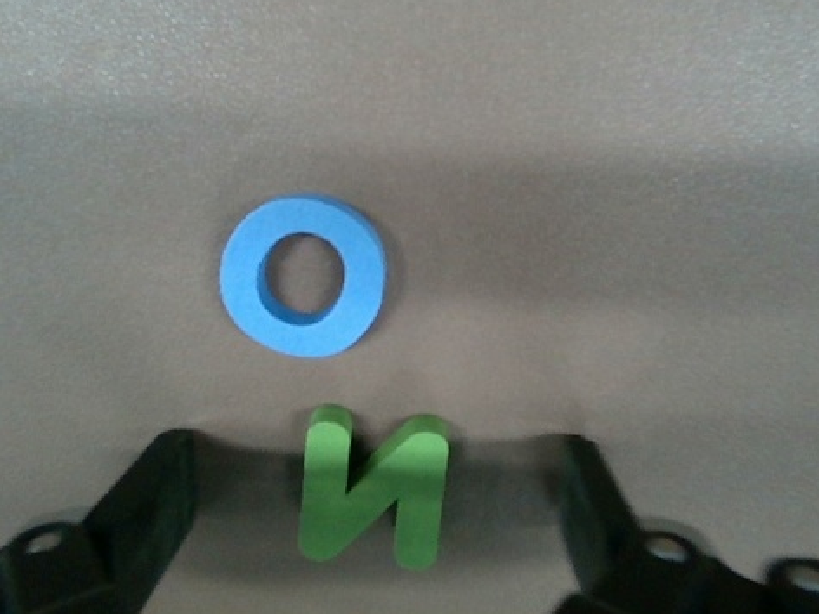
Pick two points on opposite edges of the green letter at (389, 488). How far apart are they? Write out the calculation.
Real size ≈ 2.9 cm
Endpoints: (303, 480), (443, 494)
Size in the image = √((443 - 303)² + (494 - 480)²) = 141 px
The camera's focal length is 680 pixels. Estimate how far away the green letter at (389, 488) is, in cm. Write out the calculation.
Depth = focal length · real size / size in the image = 680 · 2.9 / 141 = 14.0 cm
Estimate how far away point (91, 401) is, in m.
0.14
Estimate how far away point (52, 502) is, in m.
0.15
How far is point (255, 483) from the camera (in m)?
0.15
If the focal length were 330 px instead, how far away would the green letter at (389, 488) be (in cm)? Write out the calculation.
Depth = focal length · real size / size in the image = 330 · 2.9 / 141 = 6.8 cm
